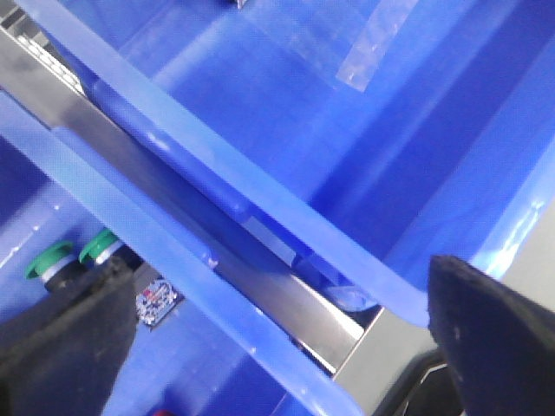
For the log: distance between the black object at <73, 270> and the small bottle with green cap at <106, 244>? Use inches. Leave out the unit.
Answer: 1.2
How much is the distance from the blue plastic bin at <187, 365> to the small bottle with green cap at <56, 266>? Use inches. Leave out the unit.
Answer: 4.9
